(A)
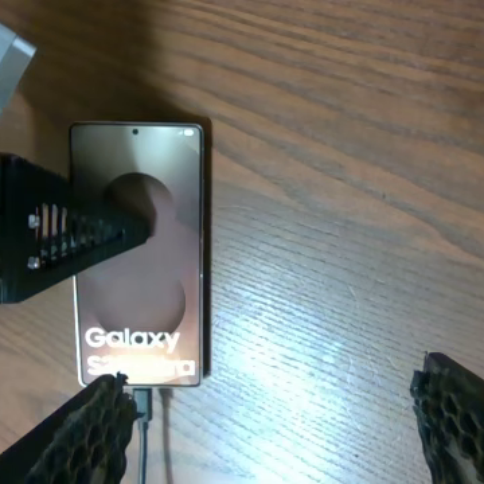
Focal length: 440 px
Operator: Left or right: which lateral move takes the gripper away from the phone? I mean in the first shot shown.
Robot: Right.
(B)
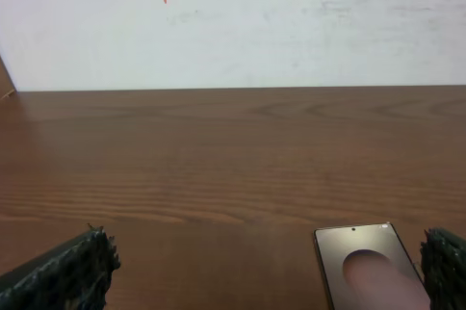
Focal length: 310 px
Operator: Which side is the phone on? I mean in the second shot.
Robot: Right.
